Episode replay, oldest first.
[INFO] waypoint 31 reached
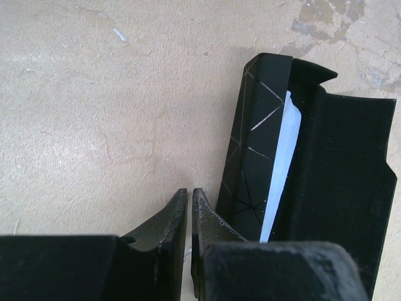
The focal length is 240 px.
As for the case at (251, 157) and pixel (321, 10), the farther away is pixel (321, 10).
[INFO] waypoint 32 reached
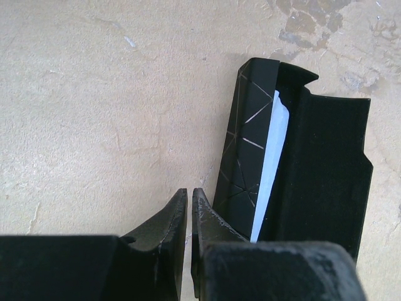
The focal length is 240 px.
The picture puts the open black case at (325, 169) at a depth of 19 cm.
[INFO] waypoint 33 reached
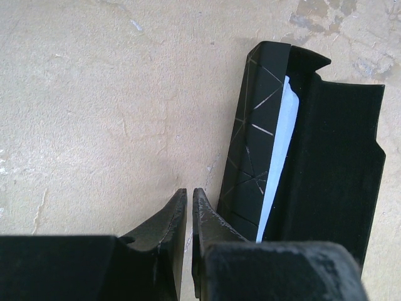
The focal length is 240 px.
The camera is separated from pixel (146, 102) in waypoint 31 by 15 cm.
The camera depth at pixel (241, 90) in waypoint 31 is 16 cm.
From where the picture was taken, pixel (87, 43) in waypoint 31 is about 14 cm away.
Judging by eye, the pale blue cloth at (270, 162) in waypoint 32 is 19 cm from the camera.
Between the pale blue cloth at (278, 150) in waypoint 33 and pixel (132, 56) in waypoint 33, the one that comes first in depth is pixel (132, 56) in waypoint 33.
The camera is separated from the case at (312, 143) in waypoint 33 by 19 cm.
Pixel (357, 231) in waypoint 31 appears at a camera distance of 17 cm.
